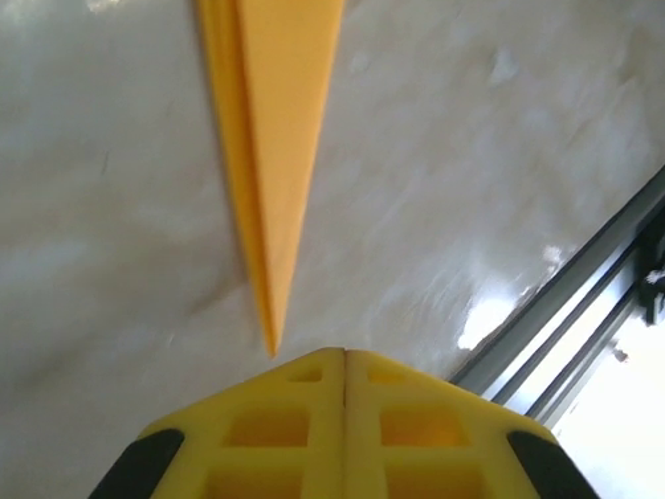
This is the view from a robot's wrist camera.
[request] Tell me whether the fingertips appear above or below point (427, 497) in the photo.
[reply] The fingertips appear above point (427, 497) in the photo.
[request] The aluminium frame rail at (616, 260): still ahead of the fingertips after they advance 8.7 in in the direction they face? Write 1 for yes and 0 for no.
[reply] 0
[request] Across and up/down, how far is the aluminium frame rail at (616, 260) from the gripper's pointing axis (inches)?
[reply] Shift 5.7 in right and 3.3 in down.
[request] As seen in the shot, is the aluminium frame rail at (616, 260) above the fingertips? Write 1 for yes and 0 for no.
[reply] 1.
